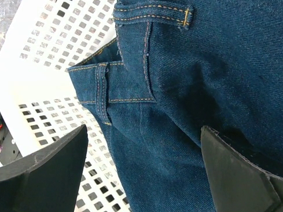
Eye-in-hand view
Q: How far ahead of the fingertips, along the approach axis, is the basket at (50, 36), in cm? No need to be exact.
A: Close to 14 cm.
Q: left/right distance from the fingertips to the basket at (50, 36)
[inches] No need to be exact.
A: Probably 4 in to the left.
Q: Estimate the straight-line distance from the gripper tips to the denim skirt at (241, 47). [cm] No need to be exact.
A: roughly 8 cm
